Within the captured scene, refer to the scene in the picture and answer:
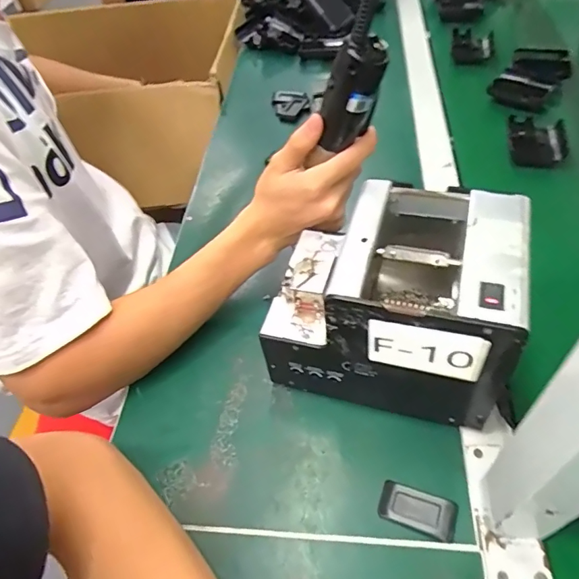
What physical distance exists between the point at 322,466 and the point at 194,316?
174 millimetres

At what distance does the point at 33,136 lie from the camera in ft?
1.381

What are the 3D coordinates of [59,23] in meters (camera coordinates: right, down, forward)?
(-0.466, -0.539, 0.954)

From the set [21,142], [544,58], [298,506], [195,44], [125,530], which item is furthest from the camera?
[195,44]

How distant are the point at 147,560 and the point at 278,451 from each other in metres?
0.129

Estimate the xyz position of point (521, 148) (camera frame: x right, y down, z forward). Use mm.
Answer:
(290, -175, 585)

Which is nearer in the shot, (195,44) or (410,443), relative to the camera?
(410,443)

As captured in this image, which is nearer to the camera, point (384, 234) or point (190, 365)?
point (384, 234)

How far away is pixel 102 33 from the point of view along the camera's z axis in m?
1.004

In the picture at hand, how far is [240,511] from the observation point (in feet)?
1.196

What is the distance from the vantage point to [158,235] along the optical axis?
0.755 metres

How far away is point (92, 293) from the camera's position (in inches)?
15.63

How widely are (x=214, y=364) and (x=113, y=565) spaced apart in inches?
7.51

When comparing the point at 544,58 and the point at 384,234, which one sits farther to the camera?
the point at 544,58

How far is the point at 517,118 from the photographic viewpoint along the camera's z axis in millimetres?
627

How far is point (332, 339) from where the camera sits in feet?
1.124

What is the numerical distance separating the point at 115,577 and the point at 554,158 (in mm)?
622

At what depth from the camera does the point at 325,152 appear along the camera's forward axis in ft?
1.342

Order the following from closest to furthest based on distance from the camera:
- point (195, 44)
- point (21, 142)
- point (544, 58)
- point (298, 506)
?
point (298, 506) → point (21, 142) → point (544, 58) → point (195, 44)

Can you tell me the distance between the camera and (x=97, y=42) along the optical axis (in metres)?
1.018

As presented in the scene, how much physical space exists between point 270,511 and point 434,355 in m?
0.175

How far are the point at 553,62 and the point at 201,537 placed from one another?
0.777m

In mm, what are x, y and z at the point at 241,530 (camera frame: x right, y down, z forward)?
(-37, 183, 357)
